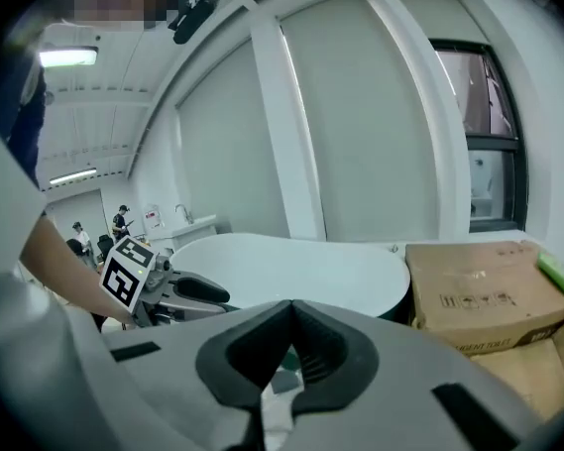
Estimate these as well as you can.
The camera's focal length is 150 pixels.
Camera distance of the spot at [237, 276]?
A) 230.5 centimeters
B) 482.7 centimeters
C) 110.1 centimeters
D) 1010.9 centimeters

C

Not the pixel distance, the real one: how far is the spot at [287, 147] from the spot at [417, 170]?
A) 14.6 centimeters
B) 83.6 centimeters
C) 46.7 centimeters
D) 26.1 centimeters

B

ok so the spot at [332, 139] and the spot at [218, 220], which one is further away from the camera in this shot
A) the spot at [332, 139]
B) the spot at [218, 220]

B

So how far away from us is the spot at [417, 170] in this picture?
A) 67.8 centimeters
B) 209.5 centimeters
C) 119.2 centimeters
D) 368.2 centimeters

A

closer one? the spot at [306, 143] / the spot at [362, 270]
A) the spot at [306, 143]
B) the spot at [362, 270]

B

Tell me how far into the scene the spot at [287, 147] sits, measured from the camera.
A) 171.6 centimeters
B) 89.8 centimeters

B

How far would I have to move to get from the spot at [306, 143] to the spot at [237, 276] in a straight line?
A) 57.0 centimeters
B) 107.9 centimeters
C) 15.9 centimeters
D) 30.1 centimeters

B

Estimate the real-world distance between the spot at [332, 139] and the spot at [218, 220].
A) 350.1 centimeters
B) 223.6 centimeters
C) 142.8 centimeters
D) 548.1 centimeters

C

